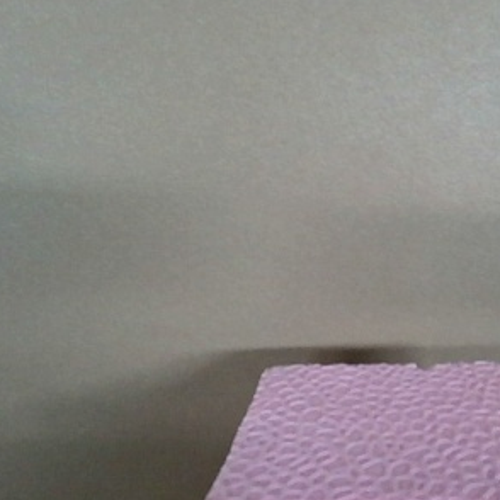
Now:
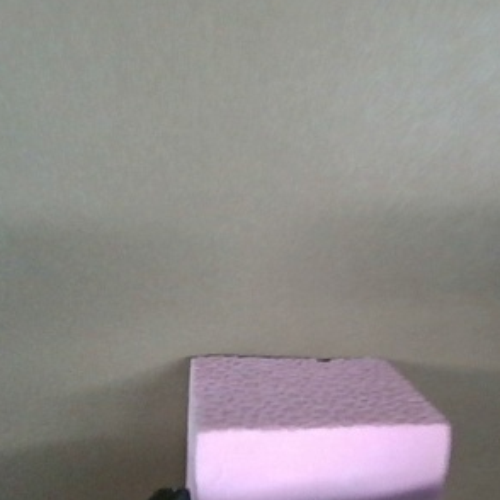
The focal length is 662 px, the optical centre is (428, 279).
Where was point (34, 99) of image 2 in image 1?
[134, 88]
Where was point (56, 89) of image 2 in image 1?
[157, 78]
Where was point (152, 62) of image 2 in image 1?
[253, 56]
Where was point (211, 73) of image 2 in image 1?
[311, 72]
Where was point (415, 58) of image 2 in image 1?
out of view
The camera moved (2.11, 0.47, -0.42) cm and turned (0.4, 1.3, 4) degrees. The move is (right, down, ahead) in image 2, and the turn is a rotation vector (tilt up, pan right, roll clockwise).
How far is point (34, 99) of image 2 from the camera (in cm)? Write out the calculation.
Same point in image 1: (134, 88)
Lens distortion: small
Without the rotation = (134, 88) rotated by (-0.4, -1.3, -4) degrees = (104, 113)
Parallax in x = 104 - 34 = 70 px
Pixels from centre = 104 - 428 = -324 px
Depth = (focal length * move right - pixels from centre * move ahead) / parallax = (662 * 2.11 - (-324) * (-0.42)) / 70 = (1396.82 - 136.08) / 70 = 1260.74 / 70 = 18.0 cm
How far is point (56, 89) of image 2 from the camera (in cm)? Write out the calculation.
Same point in image 1: (157, 78)
Lens distortion: small
Without the rotation = (157, 78) rotated by (-0.4, -1.3, -4) degrees = (127, 101)
Parallax in x = 127 - 56 = 71 px
Pixels from centre = 127 - 428 = -301 px
Depth = (focal length * move right - pixels from centre * move ahead) / parallax = (662 * 2.11 - (-301) * (-0.42)) / 71 = (1396.82 - 126.42) / 71 = 1270.4 / 71 = 17.9 cm
